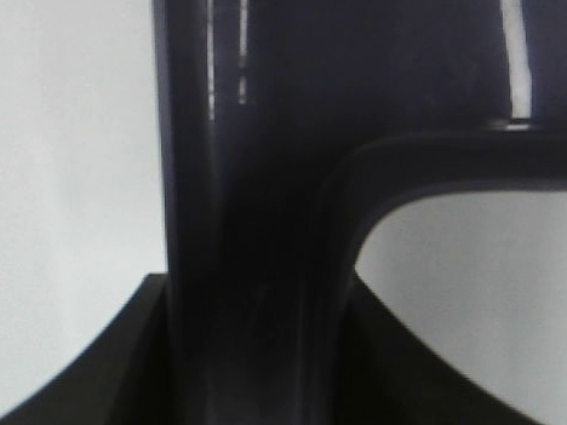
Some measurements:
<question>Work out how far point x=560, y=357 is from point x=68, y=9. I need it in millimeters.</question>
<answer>About 187 mm.</answer>
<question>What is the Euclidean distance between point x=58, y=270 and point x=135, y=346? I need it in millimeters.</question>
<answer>About 122 mm.</answer>
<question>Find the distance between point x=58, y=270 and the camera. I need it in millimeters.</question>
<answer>About 199 mm.</answer>
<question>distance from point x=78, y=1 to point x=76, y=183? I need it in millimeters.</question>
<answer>About 56 mm.</answer>
